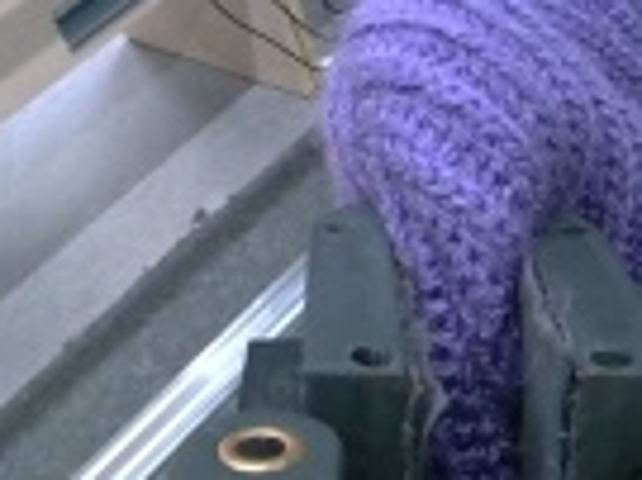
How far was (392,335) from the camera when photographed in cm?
8.2

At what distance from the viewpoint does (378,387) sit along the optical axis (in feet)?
0.26

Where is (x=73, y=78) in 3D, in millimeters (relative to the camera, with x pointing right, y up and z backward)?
(-504, 330, -2113)

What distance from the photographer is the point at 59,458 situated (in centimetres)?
140.8

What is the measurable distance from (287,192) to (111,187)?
34.4 centimetres

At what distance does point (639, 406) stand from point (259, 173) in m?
1.65

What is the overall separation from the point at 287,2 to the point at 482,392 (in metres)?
1.69

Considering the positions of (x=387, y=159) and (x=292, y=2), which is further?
(x=292, y=2)

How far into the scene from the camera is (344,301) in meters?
0.09

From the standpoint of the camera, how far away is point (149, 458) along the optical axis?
1.36 meters

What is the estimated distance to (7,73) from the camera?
1.44 m

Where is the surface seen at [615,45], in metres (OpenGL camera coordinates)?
(0.036, 0.024, -0.124)

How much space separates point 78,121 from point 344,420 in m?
1.99

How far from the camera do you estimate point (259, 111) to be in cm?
184.4

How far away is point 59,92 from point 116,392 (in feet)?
2.77

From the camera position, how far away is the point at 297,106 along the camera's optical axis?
1.82 m

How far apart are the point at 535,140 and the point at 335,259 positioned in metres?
0.03

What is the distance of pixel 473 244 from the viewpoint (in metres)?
0.09

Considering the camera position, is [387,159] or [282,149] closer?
[387,159]

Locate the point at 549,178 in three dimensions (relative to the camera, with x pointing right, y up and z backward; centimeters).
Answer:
(2.3, 0.6, -10.3)
